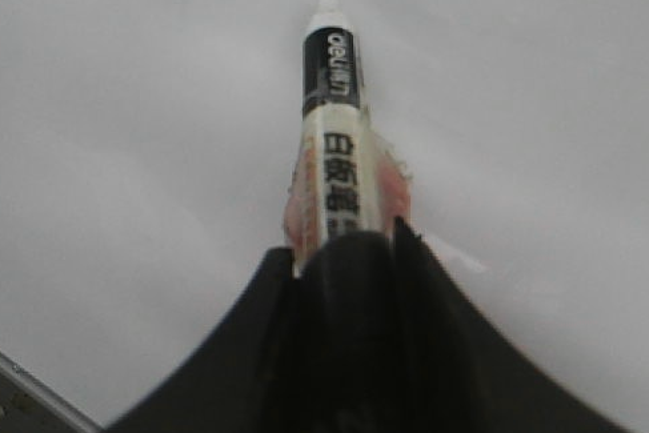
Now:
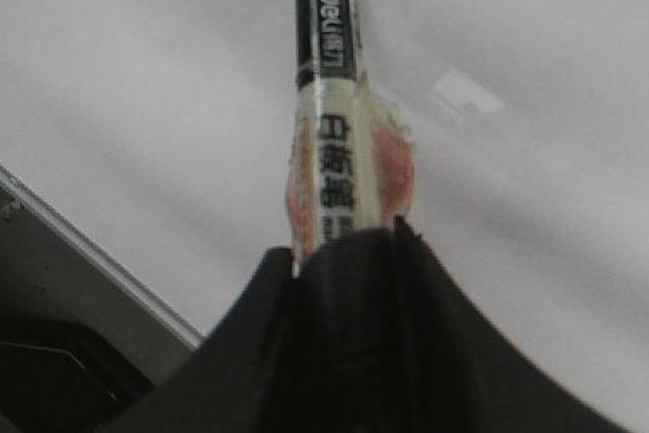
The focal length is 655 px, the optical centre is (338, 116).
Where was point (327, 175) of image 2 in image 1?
moved
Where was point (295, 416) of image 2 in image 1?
on the gripper
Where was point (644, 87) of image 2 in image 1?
[455, 229]
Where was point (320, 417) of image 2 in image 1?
on the gripper
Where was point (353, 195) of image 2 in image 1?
moved
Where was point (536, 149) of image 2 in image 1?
hidden
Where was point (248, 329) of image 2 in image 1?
on the gripper
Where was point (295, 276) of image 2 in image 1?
on the gripper
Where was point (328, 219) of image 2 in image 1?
moved
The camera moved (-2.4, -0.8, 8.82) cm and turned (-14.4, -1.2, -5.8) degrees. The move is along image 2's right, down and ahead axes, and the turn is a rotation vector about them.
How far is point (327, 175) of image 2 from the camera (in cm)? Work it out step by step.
Match in image 1: it moved, so can't triangulate
Estimated depth ~ 12.2 cm
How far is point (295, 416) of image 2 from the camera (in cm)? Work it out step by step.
Match in image 1: it moves with the camera, so can't triangulate
Estimated depth ~ 6.6 cm
